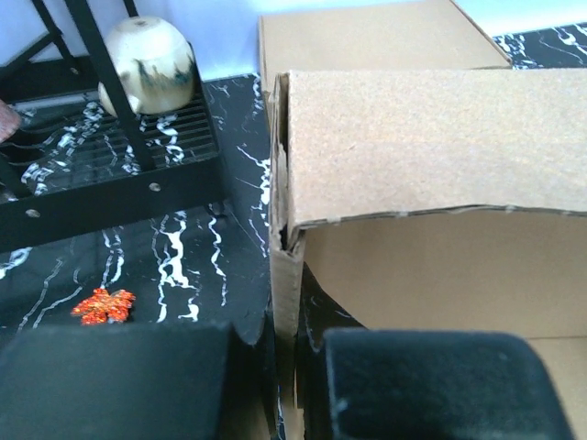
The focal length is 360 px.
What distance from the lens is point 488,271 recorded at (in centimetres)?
18.4

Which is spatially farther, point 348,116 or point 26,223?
point 26,223

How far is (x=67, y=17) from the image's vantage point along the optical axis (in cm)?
43.3

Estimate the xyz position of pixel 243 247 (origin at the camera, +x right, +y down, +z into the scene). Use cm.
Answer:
(-4.6, 2.2, 32.1)

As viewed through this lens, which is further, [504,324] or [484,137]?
[504,324]

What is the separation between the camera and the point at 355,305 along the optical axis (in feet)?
0.618

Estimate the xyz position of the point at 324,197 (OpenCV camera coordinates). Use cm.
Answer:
(0.5, -0.5, 6.5)

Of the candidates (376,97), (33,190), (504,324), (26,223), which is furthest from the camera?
(33,190)

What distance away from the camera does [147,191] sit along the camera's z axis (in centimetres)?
29.7

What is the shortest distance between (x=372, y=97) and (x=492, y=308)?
171 millimetres

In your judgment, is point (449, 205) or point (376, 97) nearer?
point (449, 205)

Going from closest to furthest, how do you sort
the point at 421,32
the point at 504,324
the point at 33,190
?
the point at 504,324
the point at 33,190
the point at 421,32

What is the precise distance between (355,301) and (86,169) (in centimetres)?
36.2

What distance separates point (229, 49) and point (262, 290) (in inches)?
19.46

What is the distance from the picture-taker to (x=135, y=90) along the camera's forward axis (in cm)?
40.2

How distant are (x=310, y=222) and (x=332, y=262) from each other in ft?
0.344

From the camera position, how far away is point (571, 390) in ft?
0.682

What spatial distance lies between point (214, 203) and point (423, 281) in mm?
208

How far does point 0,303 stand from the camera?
0.304m

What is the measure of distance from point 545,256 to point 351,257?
103 mm

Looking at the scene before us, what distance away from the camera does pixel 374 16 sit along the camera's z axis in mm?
450

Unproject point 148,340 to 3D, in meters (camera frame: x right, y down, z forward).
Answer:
(-0.014, 0.011, 0.033)

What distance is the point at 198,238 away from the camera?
33.2cm
